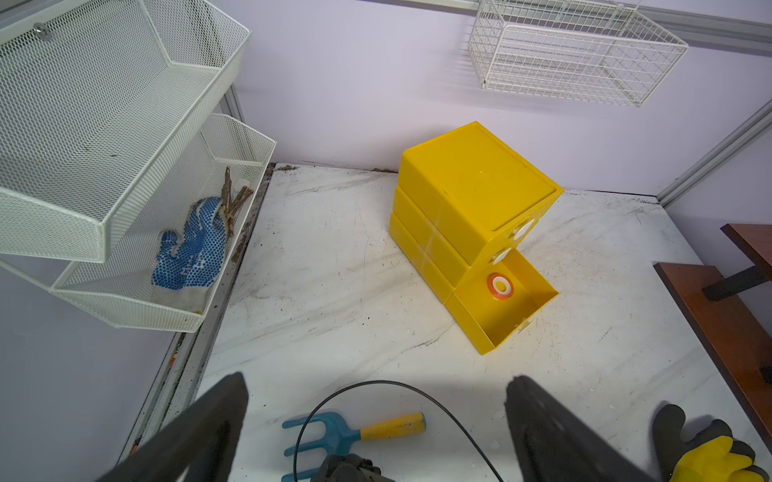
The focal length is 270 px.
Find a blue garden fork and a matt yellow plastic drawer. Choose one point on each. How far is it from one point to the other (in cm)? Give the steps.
Blue garden fork: pixel (339, 439), depth ≈ 41.1 cm
Matt yellow plastic drawer: pixel (481, 193), depth ≈ 42.3 cm
Difference in the image plane ≈ 41.4 cm
Depth difference = 42.3 - 41.1 = 1.2 cm
Total distance = sqrt(difference in the image plane^2 + depth difference^2) = sqrt(41.4^2 + 1.2^2) = 41.4 cm
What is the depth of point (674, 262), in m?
0.672
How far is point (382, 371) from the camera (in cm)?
47.5
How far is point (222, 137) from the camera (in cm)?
50.6
